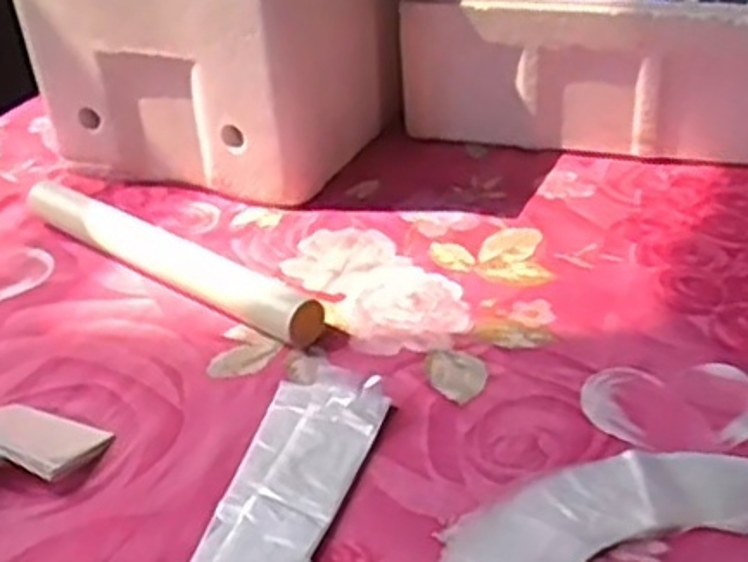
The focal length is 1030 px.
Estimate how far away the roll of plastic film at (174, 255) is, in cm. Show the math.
Opposite edges: (31, 187), (324, 333)
True size ≈ 28.0 cm
Size in the image = √((324 - 31)² + (333 - 187)²) = 327 px
Depth = focal length × true size / size in the image = 1030 × 28.0 / 327 = 88.2 cm
